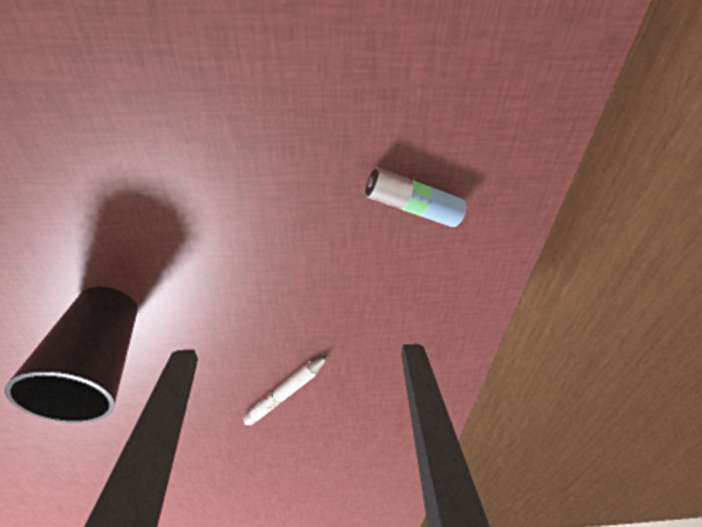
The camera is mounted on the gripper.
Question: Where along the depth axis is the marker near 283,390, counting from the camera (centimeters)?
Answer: It's roughly 42.3 centimeters from the lens.

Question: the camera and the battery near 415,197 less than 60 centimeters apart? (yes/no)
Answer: Yes

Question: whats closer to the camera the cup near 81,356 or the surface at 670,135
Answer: The cup near 81,356 is in front.

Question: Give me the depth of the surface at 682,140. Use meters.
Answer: 1.262 meters.

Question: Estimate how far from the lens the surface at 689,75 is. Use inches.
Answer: Around 44.4 inches.

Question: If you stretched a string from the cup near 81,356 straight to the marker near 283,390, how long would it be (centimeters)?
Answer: I'd say 20.2 centimeters.

